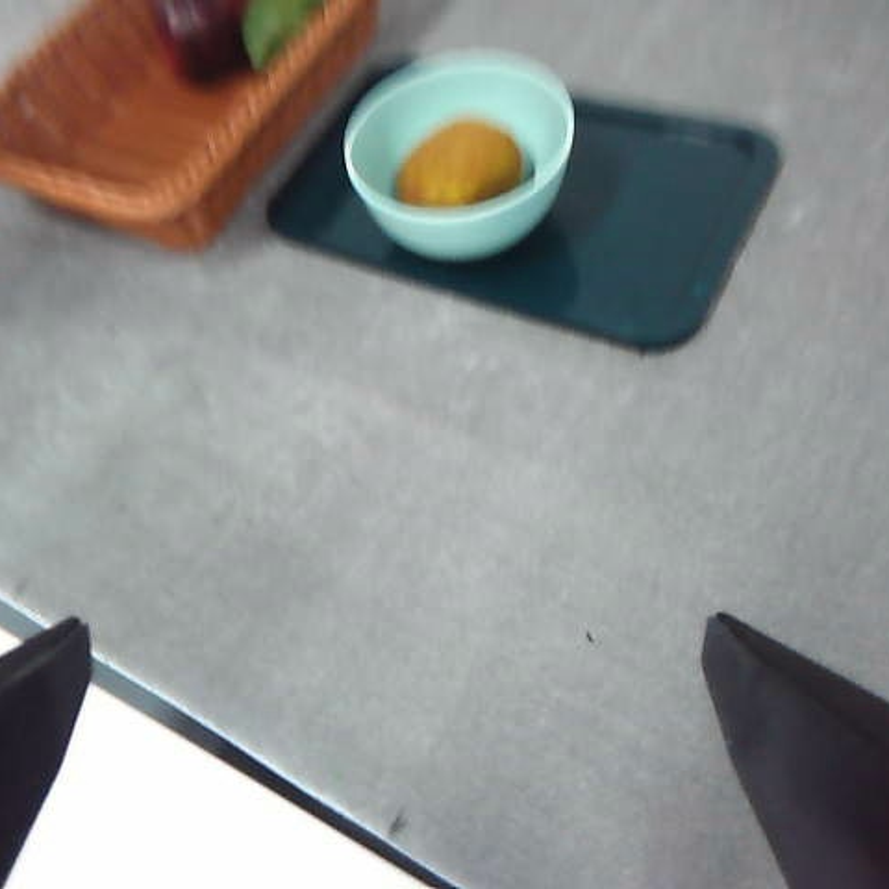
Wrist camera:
[request] What is the separation between the fingertips and the rough orange-brown fruit (centimetres)?
[reply] 36.3
